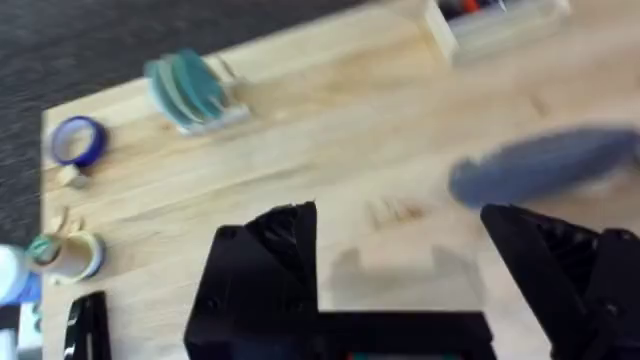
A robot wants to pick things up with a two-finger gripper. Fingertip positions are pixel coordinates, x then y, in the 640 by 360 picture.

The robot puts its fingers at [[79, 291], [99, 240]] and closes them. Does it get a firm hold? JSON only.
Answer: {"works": false, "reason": "misses"}

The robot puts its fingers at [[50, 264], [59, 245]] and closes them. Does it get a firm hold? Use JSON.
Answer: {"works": false, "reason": "too_narrow"}

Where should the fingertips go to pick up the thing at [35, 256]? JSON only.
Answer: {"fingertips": [[49, 281], [67, 229]]}

